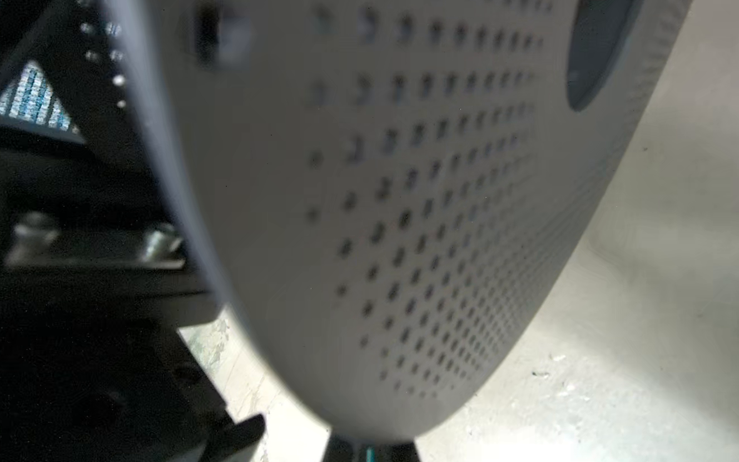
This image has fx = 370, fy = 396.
Question: Where along the depth axis is the spot at pixel <718, 205>, counting from the camera?
a) 80mm
b) 138mm
Answer: b) 138mm

Question: Distance from the spot at pixel <648, 182> to the spot at pixel <555, 368>?
a) 84mm
b) 40mm
c) 174mm
Answer: a) 84mm

Question: Estimate the distance from the camera to the spot at pixel <648, 182>.
a) 247mm
b) 153mm
Answer: b) 153mm

Question: Depth estimate for the spot at pixel <603, 314>, please.
a) 161mm
b) 92mm
Answer: a) 161mm

Question: How far away from the viewer does the spot at pixel <555, 368> sit?
a) 172mm
b) 367mm
Answer: a) 172mm

